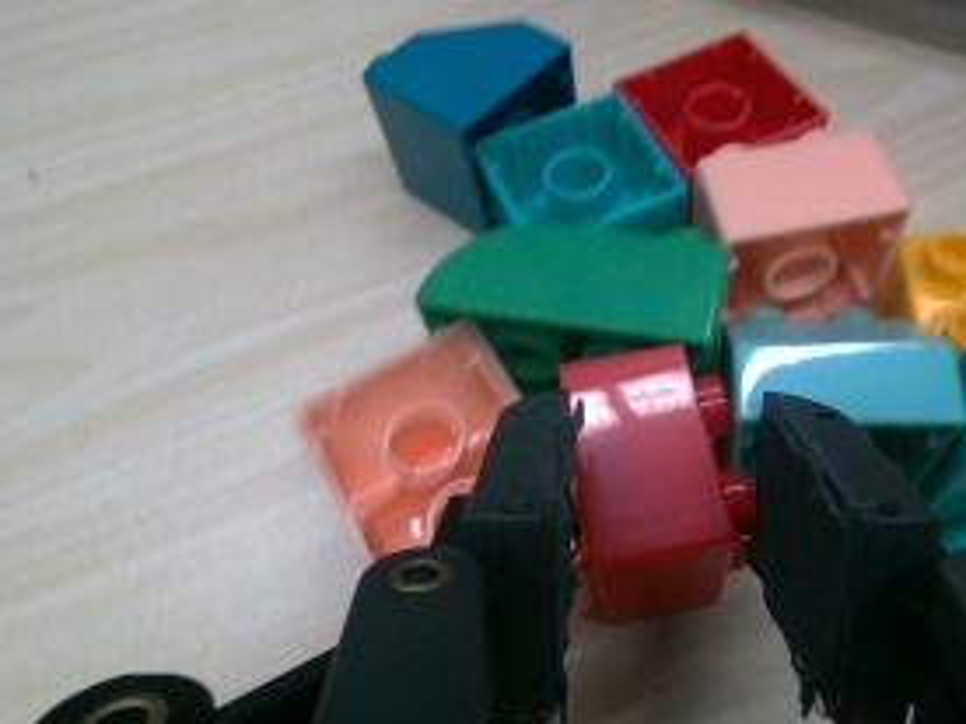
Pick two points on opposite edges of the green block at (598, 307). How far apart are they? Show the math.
Actual span ≈ 4.8 cm
Opposite edges: (421, 307), (719, 307)
Span in pixels = 719 - 421 = 298 px
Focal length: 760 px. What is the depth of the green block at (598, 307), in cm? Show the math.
Distance = focal length * actual span / span in pixels = 760 * 4.8 / 298 = 12.2 cm
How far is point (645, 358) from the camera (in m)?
0.098
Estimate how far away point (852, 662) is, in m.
0.072
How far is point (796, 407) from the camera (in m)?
0.090
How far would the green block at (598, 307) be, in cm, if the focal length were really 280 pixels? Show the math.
Distance = focal length * actual span / span in pixels = 280 * 4.8 / 298 = 4.5 cm
